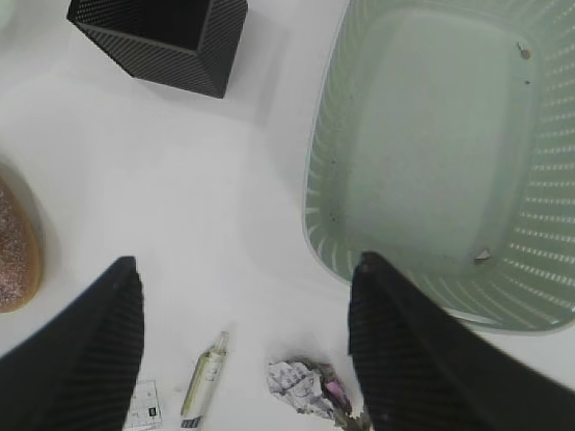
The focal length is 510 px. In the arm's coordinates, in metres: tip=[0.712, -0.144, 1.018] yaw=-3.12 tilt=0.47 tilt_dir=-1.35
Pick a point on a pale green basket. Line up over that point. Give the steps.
Pale green basket: pixel (443, 158)
Spot straight below the gripper: (269, 208)
Gap right in the picture: about 0.117 m
Gap up in the picture: about 0.034 m
Picture right, in the arm's axes = (cos(yaw), sin(yaw)) = (cos(-3.12), sin(-3.12)) = (-1.000, -0.022)
Picture up, in the arm's axes = (-sin(yaw), cos(yaw)) = (0.022, -1.000)
Move = gap right * picture right + gap up * picture up = 0.117 * (-1.000, -0.022) + 0.034 * (0.022, -1.000) = (-0.116, -0.037) m
Goal = tip + move = (0.712, -0.144) + (-0.116, -0.037) = (0.596, -0.181) m
Length of the move = sqrt((-0.116)^2 + (-0.037)^2) = 0.122 m
Lined up before moving (within 0.02 m)? 0.122 >= 0.02, so no
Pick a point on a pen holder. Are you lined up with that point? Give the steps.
Pen holder: pixel (159, 0)
Spot straight below the gripper: (269, 208)
Gap right in the picture: about -0.080 m
Gap up in the picture: about 0.151 m
Picture right, in the arm's axes = (cos(yaw), sin(yaw)) = (cos(-3.12), sin(-3.12)) = (-1.000, -0.022)
Picture up, in the arm's axes = (-sin(yaw), cos(yaw)) = (0.022, -1.000)
Move = gap right * picture right + gap up * picture up = -0.080 * (-1.000, -0.022) + 0.151 * (0.022, -1.000) = (0.083, -0.149) m
Goal = tip + move = (0.712, -0.144) + (0.083, -0.149) = (0.795, -0.293) m
Length of the move = sqrt(0.083^2 + (-0.149)^2) = 0.171 m
Lined up (within 0.02 m)? 0.171 >= 0.02, so no
